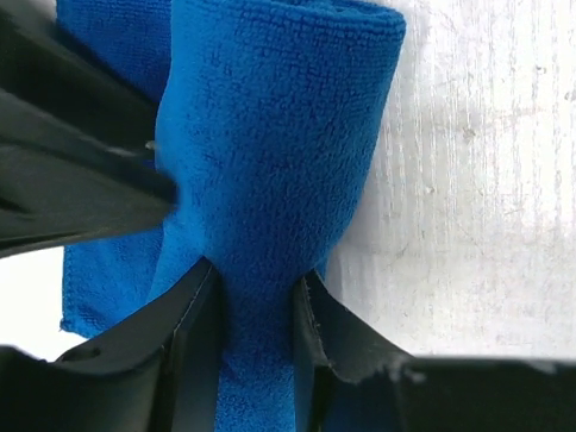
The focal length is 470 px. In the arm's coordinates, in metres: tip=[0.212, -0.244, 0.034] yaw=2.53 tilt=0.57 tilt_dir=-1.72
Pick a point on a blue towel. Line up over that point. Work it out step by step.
Blue towel: pixel (276, 111)
Spot straight below the gripper: (257, 266)
Error right in the picture: about 0.012 m
Error up in the picture: about 0.053 m
Picture right, in the arm's axes = (cos(yaw), sin(yaw)) = (cos(2.53), sin(2.53)) = (-0.819, 0.574)
Picture up, in the arm's axes = (-sin(yaw), cos(yaw)) = (-0.574, -0.819)
Move = error right * picture right + error up * picture up = 0.012 * (-0.819, 0.574) + 0.053 * (-0.574, -0.819) = (-0.040, -0.037) m
Goal = tip + move = (0.212, -0.244) + (-0.040, -0.037) = (0.172, -0.281) m
Length of the move = sqrt((-0.040)^2 + (-0.037)^2) = 0.054 m
Lined up already (within 0.02 m)? 0.054 >= 0.02, so no
